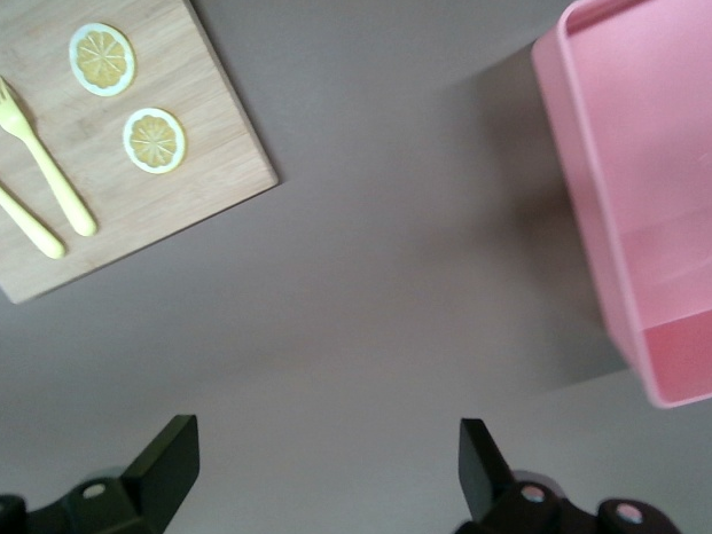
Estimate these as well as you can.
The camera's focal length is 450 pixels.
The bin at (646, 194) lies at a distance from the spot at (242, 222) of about 15.1 inches.
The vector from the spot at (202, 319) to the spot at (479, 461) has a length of 16.5 inches.
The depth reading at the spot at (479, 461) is 4.7 inches.
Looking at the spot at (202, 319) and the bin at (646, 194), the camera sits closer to the bin at (646, 194).
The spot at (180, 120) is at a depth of 15.9 inches.
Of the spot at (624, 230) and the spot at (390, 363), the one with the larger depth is the spot at (390, 363).
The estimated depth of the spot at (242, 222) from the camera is 17.6 inches.
